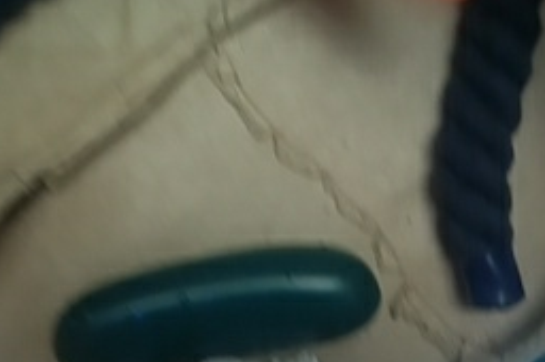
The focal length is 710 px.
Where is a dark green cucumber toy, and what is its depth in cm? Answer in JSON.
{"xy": [273, 299], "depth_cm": 15.5}
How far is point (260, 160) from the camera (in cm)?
17.9
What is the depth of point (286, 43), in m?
0.180
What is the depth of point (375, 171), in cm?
17.8
